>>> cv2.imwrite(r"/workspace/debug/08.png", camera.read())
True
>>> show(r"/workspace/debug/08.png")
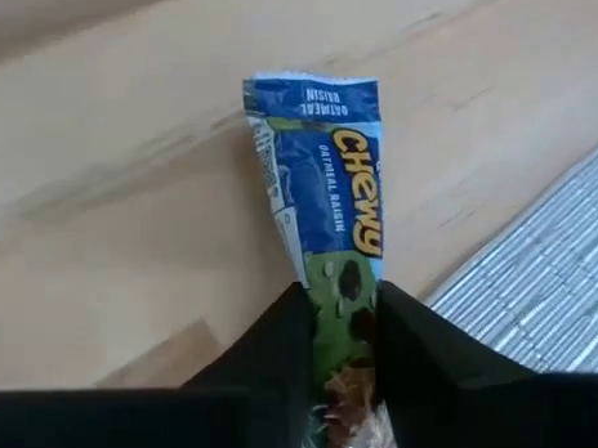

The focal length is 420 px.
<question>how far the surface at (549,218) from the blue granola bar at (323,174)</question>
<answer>Roughly 99 millimeters.</answer>
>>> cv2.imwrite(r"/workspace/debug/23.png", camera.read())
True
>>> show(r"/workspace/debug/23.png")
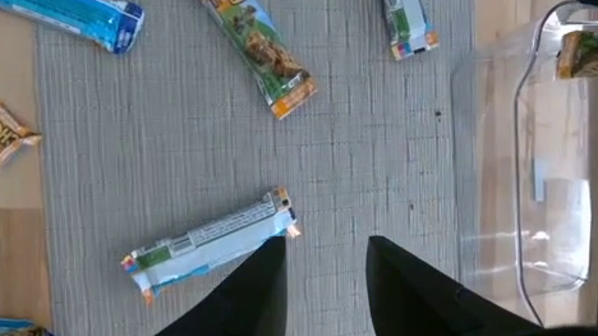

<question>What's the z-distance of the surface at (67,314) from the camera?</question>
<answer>Roughly 301 millimeters.</answer>
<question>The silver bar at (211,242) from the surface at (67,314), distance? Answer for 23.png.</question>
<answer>Roughly 121 millimeters.</answer>
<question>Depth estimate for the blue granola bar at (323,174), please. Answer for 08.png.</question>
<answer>Roughly 97 millimeters.</answer>
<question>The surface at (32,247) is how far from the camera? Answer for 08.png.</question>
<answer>Roughly 107 millimeters.</answer>
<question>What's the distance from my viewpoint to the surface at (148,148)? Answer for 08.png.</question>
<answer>Roughly 119 millimeters.</answer>
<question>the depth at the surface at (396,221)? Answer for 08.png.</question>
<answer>Roughly 134 millimeters.</answer>
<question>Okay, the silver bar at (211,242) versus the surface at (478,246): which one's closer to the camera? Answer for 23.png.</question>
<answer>The silver bar at (211,242).</answer>
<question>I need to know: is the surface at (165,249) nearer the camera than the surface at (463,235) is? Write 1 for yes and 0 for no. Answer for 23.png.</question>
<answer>1</answer>
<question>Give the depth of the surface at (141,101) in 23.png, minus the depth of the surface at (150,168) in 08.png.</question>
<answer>195 millimeters.</answer>
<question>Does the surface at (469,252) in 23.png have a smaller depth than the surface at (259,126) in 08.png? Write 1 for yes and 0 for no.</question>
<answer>0</answer>
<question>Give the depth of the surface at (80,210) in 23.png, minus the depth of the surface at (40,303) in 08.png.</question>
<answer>197 millimeters.</answer>
